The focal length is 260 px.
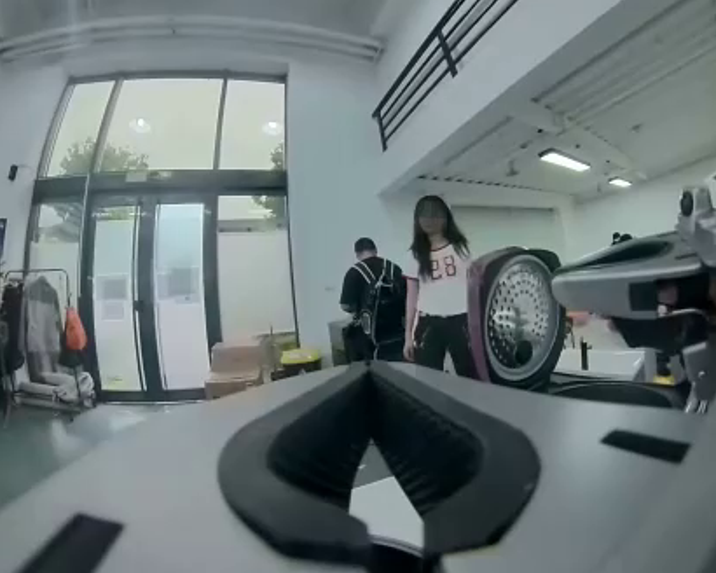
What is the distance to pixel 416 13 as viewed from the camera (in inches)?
84.31

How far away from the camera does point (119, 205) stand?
8.055 feet

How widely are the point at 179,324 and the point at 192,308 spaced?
0.243m

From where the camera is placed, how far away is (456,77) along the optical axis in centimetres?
168.0

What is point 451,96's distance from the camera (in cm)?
180.6

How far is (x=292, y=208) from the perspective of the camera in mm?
3042

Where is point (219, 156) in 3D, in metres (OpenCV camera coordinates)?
(-1.794, -1.585, 2.870)

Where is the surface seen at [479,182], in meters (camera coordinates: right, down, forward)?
(2.023, -1.661, 3.889)

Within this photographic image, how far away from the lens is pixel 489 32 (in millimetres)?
1396

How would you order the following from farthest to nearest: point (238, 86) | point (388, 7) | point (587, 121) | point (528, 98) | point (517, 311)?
point (238, 86)
point (388, 7)
point (587, 121)
point (528, 98)
point (517, 311)

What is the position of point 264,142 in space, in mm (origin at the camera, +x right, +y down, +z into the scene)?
(-1275, -1877, 3074)

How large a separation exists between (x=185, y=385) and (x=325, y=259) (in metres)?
2.201

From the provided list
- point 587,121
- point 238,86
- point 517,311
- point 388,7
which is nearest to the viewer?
point 517,311

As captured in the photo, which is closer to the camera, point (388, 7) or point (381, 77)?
point (388, 7)

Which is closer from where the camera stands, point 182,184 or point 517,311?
point 517,311

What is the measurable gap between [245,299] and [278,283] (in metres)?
0.431

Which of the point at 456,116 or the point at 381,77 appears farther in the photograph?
the point at 381,77

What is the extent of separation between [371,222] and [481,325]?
3008mm

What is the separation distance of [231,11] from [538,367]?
15.887 ft

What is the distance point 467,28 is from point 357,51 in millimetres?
2227

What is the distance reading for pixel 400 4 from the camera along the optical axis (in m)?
2.268

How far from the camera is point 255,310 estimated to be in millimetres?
3059

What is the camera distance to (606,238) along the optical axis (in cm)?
434.6
